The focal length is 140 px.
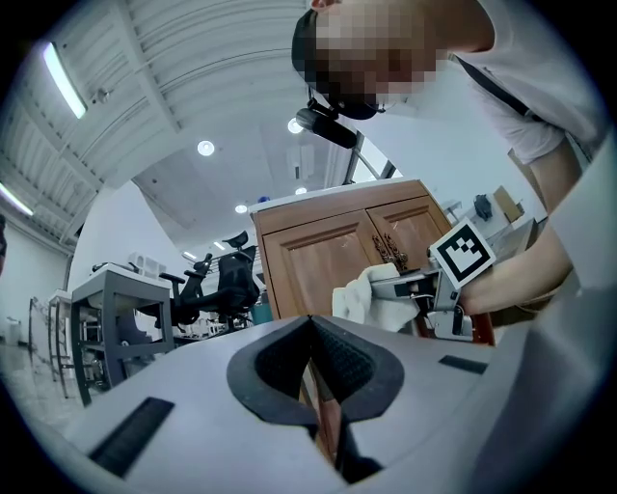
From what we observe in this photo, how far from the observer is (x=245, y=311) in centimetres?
125.7

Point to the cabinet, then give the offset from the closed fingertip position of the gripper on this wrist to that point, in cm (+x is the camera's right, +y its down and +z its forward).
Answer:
[342,242], offset (7.3, -6.0, 23.5)

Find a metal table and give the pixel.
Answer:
(126,310)

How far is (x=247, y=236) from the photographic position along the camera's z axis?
1757 mm

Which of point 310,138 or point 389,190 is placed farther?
point 310,138

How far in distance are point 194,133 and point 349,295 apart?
5873mm

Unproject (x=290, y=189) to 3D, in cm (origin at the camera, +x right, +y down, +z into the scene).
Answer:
(-90.1, -270.8, 677.5)

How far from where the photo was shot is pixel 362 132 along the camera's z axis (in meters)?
3.525

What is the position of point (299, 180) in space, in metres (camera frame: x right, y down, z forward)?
(-0.462, -3.012, 6.459)

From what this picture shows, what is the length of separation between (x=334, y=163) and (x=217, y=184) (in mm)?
4961

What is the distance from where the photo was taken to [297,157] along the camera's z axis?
5.378m

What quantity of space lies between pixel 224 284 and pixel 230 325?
18.70 inches

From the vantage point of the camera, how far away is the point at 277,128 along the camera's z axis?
13.415ft

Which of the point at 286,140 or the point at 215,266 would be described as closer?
the point at 286,140

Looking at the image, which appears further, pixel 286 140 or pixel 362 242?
pixel 286 140

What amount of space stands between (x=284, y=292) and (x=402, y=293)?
0.712 ft

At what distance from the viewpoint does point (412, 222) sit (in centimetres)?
36.7

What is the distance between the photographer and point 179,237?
6741mm

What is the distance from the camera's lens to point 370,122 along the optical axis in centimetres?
303.3

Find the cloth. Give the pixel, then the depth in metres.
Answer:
[354, 301], 0.237 metres
